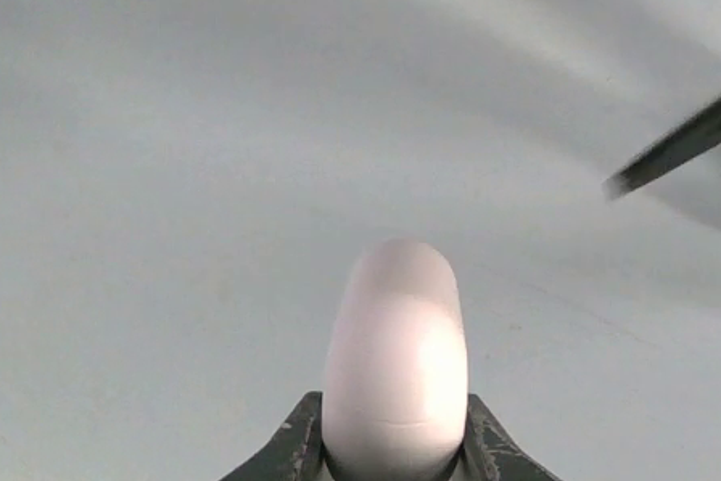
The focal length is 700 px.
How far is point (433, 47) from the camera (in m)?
0.471
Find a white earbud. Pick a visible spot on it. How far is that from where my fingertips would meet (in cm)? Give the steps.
Where the fingertips would meet: at (397, 409), depth ≈ 14.9 cm
White earbud: at (393, 409), depth ≈ 10.7 cm
Ahead = object depth − fingertip depth = 10.7 − 14.9 = -4.2 cm
Right of the fingertips ≈ 0.0 cm
Down from the fingertips ≈ -0.5 cm
Distance = √(ahead² + right² + down²) = √((-4.2)² + 0.0² + (-0.5)²) = 4.2 cm
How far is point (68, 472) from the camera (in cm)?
34.1
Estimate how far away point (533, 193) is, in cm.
44.9
